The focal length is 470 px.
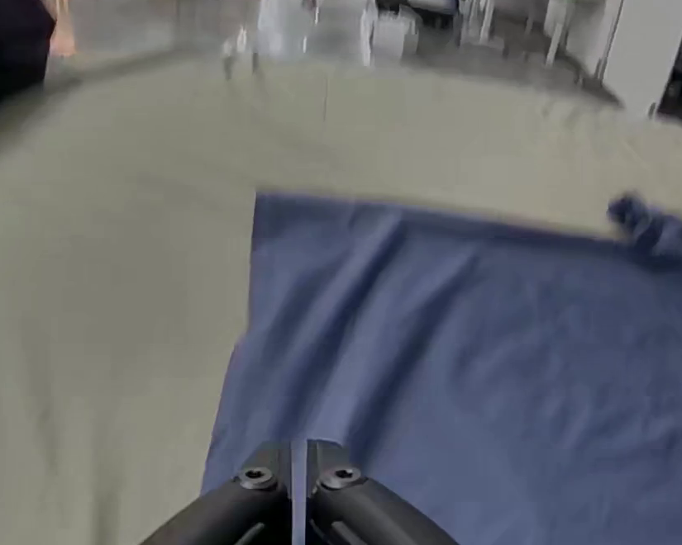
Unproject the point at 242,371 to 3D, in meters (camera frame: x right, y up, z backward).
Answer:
(-0.066, -0.068, -0.312)

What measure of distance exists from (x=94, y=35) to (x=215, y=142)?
10.829 feet

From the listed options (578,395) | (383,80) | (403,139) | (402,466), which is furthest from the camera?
(383,80)

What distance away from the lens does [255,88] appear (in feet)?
2.457

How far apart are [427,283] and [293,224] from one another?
138 mm

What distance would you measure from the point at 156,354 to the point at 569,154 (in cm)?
70.1

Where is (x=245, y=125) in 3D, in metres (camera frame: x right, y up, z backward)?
(-0.131, 0.205, -0.624)

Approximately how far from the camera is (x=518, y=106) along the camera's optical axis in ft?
2.859

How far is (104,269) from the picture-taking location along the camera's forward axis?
1.200 feet

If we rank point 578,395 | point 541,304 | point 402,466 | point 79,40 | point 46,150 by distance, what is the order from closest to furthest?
1. point 402,466
2. point 578,395
3. point 541,304
4. point 46,150
5. point 79,40

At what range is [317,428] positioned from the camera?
0.937 ft

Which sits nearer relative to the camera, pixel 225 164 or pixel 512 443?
pixel 512 443

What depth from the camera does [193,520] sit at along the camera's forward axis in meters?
0.074

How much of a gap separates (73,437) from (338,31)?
3.709m

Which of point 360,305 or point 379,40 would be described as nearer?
point 360,305

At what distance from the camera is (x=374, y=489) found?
0.085 m

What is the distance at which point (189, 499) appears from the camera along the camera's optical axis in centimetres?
23.7

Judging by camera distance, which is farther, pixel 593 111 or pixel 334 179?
pixel 593 111

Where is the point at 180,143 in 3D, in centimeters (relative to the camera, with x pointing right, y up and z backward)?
(-20.3, 16.4, -55.9)

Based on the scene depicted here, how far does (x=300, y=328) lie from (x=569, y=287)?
27.3cm

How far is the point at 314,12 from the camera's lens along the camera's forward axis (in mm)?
3891

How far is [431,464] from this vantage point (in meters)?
0.278

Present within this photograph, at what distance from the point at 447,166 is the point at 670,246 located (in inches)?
12.01
